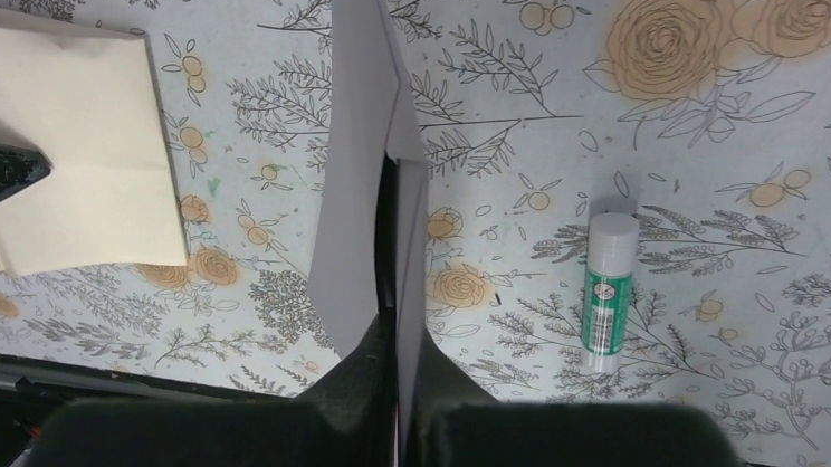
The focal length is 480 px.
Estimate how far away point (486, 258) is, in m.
0.243
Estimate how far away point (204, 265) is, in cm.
29.3
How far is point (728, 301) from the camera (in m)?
0.225
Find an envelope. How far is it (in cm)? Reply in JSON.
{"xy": [39, 82], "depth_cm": 24.4}
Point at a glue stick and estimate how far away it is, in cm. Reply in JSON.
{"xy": [611, 232], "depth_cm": 20.1}
